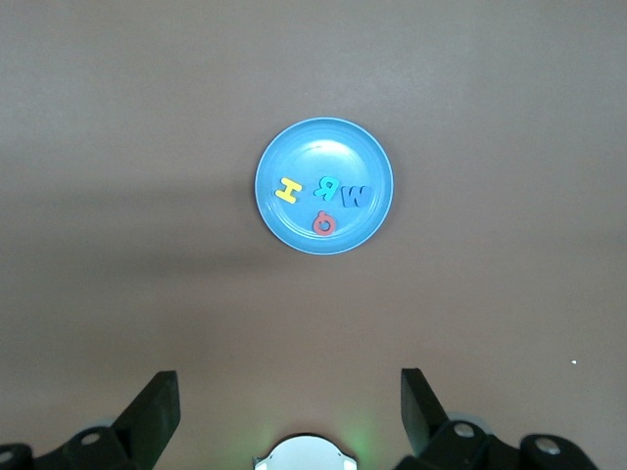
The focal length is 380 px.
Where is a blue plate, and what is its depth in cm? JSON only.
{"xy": [323, 180], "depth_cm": 55.4}
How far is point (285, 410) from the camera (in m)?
0.665
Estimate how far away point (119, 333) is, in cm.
62.0
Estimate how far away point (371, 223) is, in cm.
56.3
